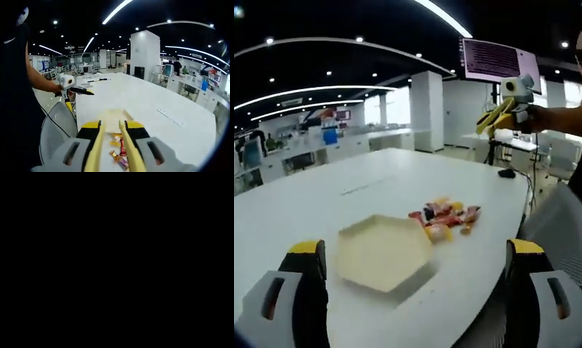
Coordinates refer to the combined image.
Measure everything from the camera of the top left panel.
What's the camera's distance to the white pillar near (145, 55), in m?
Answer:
2.626 metres
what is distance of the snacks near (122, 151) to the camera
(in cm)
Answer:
23.3 centimetres
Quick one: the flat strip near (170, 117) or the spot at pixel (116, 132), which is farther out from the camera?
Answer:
the flat strip near (170, 117)
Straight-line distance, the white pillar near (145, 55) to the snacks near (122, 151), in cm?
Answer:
310.7 centimetres
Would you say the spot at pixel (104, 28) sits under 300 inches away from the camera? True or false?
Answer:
true
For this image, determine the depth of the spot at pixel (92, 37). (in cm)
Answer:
365.6 centimetres
